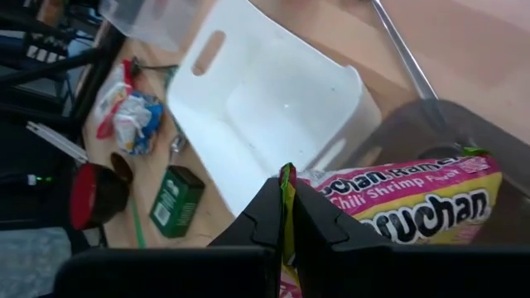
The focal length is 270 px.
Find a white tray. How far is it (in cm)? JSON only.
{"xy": [277, 108], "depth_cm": 30.2}
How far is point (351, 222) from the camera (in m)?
0.07
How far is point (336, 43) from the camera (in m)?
0.27
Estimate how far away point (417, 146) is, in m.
0.14
